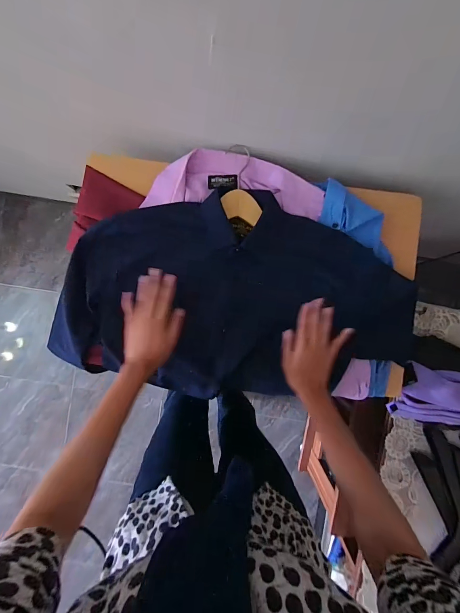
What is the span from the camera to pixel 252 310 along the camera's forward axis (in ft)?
1.789

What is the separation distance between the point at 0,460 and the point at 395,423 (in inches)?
65.80

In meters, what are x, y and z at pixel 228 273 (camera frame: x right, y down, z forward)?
(-0.003, -0.060, 0.542)

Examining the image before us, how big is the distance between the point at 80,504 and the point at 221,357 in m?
0.296

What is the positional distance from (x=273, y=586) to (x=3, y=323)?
1526 mm

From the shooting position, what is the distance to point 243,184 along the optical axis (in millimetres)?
561

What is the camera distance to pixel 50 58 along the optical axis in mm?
1094

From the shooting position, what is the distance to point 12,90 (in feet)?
3.577

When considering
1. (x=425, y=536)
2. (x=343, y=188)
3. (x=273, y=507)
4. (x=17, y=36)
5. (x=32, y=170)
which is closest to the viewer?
(x=273, y=507)

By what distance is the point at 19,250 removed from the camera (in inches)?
51.66

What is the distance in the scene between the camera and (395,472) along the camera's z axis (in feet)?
2.250

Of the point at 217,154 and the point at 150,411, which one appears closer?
the point at 217,154

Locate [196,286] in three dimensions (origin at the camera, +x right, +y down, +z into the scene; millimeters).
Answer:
(-61, -37, 548)

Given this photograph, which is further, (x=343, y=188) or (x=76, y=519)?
(x=343, y=188)

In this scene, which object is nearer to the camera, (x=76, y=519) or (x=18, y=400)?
(x=76, y=519)

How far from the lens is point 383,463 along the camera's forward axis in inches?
27.04

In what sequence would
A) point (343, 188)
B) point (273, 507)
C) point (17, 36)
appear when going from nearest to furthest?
point (273, 507) → point (343, 188) → point (17, 36)

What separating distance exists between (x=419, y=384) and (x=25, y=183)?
1586 mm

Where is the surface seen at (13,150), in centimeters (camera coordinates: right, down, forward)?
(-87.9, -63.4, 119.7)

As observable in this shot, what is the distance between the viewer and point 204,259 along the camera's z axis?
0.541 meters

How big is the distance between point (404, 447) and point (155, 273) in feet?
2.226

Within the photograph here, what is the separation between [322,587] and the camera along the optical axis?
23.0 centimetres

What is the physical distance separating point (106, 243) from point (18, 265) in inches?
42.14
